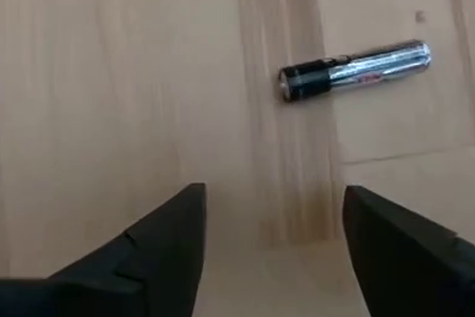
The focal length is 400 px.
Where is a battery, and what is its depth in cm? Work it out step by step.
Location: (310, 78)
Edge pixels: (279, 86), (430, 53)
Size in the image = sqrt((430 - 279)**2 + (86 - 53)**2) = 155 px
Actual size ~ 4.7 cm
Depth = focal length * actual size / size in the image = 400 * 4.7 / 155 = 12.1 cm
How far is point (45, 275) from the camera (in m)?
0.102
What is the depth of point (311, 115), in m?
0.114
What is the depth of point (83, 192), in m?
0.105
